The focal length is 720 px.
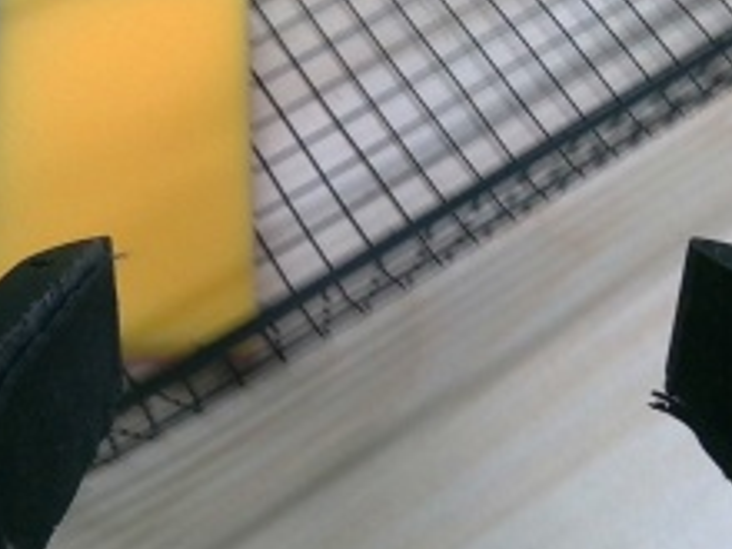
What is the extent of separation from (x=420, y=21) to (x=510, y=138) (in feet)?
0.160

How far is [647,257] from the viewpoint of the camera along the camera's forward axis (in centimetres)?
21.7

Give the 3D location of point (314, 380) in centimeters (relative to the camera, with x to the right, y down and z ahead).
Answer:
(-1.5, 3.0, 20.4)

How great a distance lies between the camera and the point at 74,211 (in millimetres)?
176

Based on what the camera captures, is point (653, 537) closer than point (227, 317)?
No

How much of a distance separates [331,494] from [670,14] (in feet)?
0.606

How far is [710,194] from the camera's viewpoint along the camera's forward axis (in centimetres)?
22.3

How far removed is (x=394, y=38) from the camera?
22.9 centimetres

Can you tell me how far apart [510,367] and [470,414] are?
17 mm

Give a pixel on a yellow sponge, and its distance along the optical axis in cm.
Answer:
(118, 158), 18.0 cm

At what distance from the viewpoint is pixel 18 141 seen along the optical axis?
0.179 m

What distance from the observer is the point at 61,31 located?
18.8 centimetres

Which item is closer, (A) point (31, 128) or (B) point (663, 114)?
(A) point (31, 128)

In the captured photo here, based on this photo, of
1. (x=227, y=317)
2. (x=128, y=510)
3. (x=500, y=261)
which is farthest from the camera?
(x=500, y=261)

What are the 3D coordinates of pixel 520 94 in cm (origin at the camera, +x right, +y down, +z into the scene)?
(4.8, -5.7, 22.6)

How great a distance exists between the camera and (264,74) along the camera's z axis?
8.85 inches

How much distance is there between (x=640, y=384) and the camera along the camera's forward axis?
0.209 metres

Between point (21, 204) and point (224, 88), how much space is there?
0.059 m

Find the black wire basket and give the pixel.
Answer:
[557, 44]
